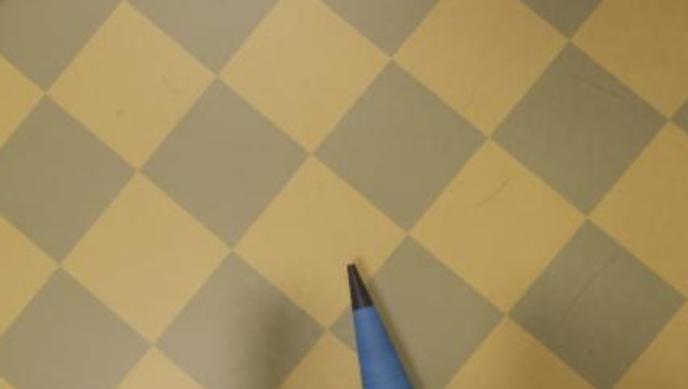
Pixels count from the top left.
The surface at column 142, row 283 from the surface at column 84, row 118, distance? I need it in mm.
Estimated: 43 millimeters.
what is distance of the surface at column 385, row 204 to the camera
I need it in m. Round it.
Estimated at 0.25 meters.
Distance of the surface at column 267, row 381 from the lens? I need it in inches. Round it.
I'd estimate 10 inches.
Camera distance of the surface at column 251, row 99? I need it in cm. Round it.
Estimated at 25 centimeters.
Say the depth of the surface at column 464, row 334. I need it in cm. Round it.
24 centimeters from the camera.
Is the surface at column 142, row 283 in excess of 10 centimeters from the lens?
Yes.
